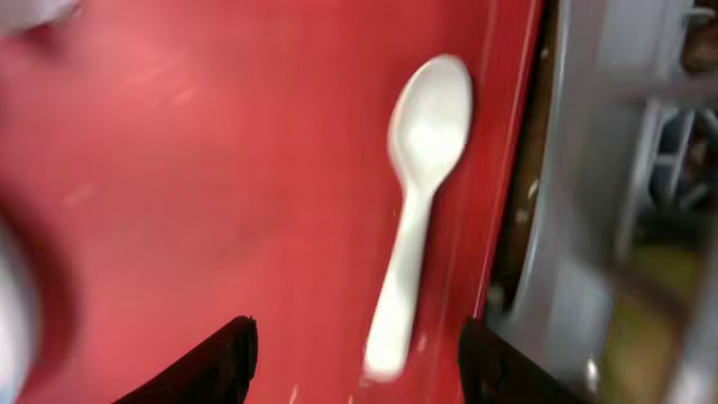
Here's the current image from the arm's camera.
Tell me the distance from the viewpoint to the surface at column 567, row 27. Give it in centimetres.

12.2 centimetres

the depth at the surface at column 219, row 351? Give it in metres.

0.072 metres

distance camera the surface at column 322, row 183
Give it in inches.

6.9 inches

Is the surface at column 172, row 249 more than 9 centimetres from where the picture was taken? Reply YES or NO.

YES

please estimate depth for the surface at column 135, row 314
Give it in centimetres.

19.6 centimetres

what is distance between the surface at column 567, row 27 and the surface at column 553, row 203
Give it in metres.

0.061 metres

